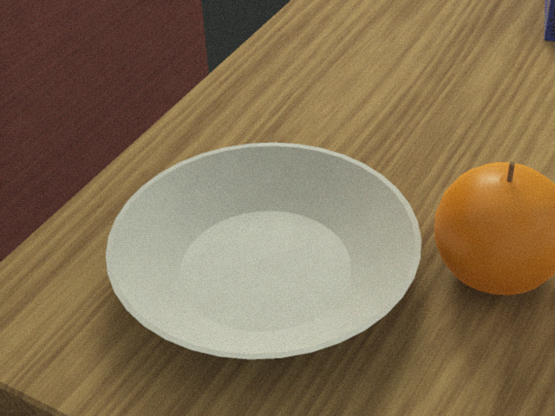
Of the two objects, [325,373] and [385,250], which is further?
[385,250]

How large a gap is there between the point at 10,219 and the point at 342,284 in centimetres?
65.8

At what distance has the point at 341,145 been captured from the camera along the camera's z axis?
0.568m

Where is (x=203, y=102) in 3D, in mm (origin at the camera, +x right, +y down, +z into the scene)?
(-46, -66, 607)

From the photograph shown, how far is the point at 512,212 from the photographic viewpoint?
435 millimetres

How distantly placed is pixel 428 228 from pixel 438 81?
0.459ft

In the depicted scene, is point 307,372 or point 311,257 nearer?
point 307,372

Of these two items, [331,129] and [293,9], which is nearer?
[331,129]

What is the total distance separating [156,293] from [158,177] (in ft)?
0.244

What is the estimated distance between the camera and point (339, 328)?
0.438 m

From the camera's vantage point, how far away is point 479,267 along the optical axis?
443 mm

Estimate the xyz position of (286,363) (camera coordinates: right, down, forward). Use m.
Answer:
(0.004, 0.072, 0.446)

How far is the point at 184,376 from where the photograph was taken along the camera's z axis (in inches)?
17.42

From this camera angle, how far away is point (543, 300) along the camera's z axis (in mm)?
469

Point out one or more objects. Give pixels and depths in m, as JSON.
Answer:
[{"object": "plate", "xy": [263, 250], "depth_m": 0.497}]

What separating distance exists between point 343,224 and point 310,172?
0.123 ft

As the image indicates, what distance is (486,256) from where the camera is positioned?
0.439 metres

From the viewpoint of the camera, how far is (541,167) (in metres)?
0.545
